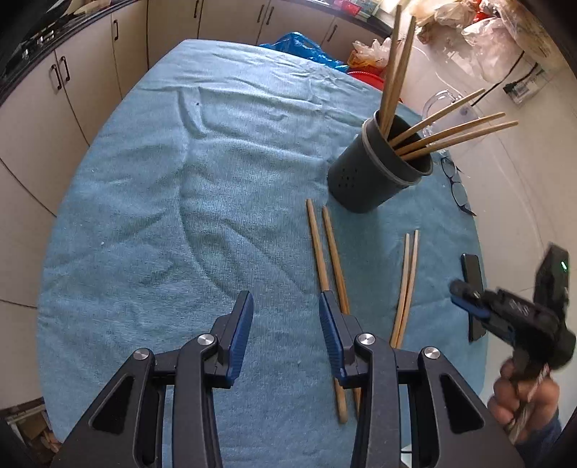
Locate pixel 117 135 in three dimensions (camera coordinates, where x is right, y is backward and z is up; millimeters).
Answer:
(-202, -185, 125)

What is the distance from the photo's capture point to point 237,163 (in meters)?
0.222

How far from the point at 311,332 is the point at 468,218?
434 millimetres

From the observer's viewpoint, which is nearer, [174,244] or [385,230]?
[174,244]

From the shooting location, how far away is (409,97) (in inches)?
28.35

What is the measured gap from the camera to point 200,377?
58 millimetres

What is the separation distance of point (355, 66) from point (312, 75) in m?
0.811

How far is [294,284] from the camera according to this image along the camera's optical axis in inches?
7.87

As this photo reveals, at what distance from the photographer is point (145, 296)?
153 millimetres

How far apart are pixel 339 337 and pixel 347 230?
175 millimetres

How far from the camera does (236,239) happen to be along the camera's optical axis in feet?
0.641

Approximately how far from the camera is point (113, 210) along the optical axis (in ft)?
0.532

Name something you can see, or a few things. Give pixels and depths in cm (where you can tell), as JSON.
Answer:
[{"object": "blue cloth", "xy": [162, 197], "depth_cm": 18.4}, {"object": "dark perforated holder", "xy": [375, 173], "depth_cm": 18.8}, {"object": "black phone", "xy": [472, 284]}]

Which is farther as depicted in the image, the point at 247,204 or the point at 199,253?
the point at 247,204

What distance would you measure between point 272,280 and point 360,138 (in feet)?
0.516

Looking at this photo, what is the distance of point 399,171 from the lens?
0.173 m

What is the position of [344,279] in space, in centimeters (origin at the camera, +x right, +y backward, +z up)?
(5.8, -21.7, -4.0)

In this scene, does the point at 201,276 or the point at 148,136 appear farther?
the point at 148,136
